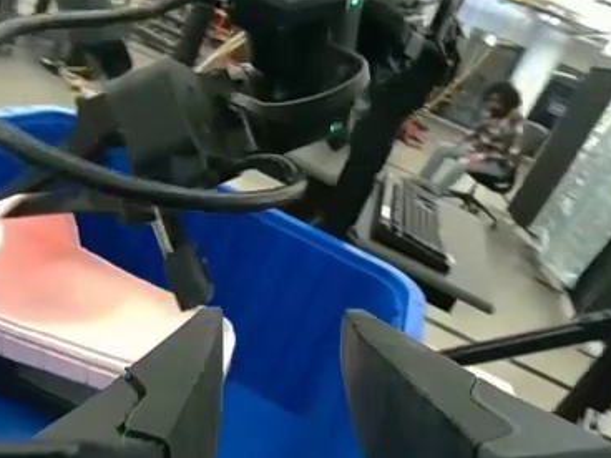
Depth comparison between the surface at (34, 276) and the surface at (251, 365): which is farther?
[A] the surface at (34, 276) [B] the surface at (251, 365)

B

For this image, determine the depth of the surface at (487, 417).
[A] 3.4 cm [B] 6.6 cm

B

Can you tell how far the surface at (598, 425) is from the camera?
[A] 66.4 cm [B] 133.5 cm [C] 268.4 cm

A

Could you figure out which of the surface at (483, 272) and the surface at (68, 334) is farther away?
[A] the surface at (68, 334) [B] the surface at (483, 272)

B

